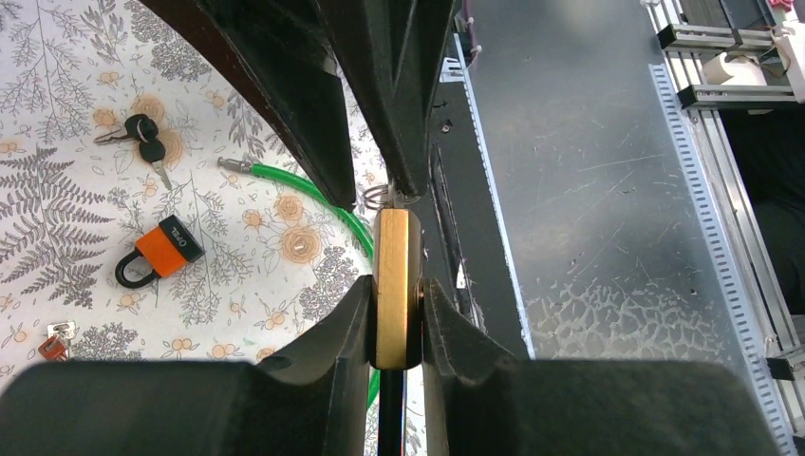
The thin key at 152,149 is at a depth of 401 millimeters.
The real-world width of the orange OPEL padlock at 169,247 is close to 42 millimeters.
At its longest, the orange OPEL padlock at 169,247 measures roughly 75 millimeters.
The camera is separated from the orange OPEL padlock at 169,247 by 370 millimeters.
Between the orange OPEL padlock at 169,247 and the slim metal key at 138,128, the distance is 122 millimeters.
